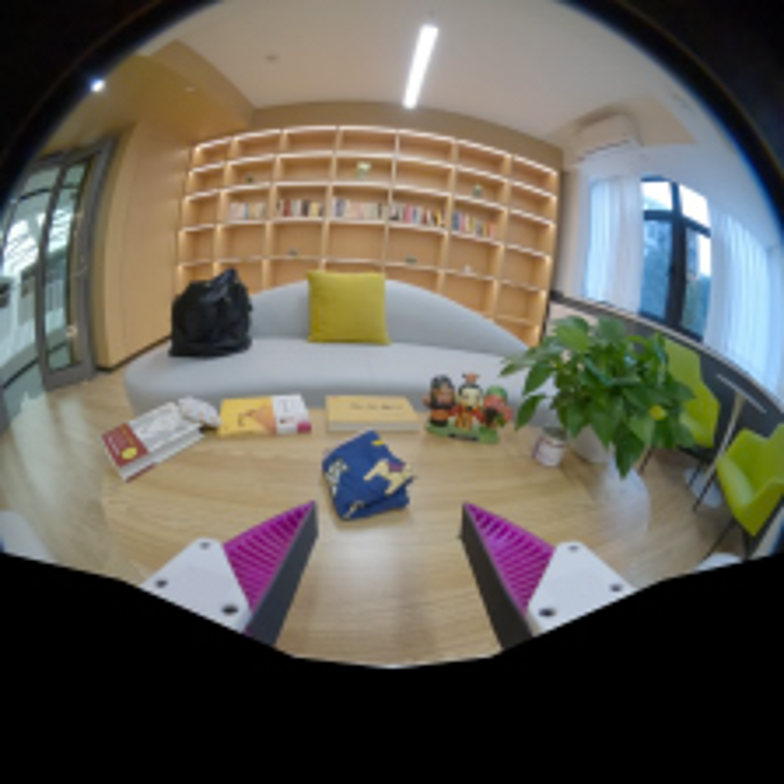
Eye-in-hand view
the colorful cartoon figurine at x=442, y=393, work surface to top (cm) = 11.2
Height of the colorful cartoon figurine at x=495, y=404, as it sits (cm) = 10.9
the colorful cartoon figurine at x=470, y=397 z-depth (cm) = 66.2
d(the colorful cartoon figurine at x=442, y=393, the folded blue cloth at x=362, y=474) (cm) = 28.7
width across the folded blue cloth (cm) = 11.9
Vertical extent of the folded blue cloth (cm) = 6.3
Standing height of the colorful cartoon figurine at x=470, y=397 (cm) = 12.0
